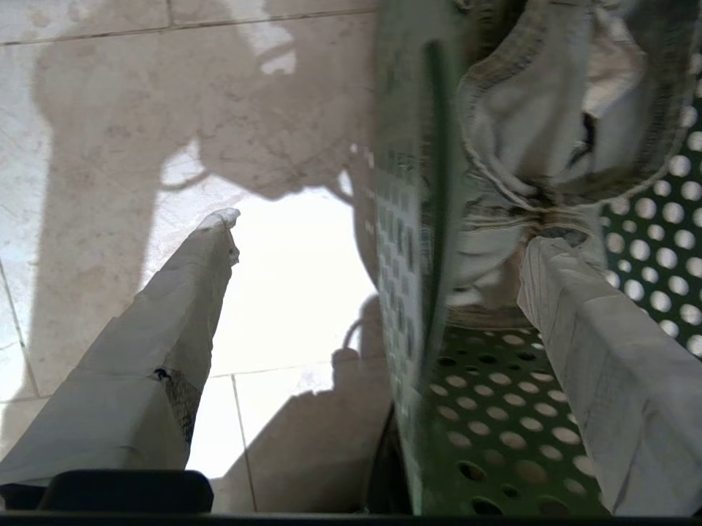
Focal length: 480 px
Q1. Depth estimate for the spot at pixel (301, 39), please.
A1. 0.479 meters

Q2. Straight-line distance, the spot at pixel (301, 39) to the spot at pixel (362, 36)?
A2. 0.062 meters

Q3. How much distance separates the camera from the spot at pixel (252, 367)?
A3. 0.522 meters

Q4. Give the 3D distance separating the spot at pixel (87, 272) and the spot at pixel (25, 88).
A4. 0.187 meters

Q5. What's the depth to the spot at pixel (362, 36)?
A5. 0.487 meters

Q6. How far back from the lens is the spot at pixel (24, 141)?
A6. 0.461 meters

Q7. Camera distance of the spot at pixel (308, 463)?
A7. 0.549 meters

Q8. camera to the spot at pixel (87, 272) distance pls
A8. 0.491 meters

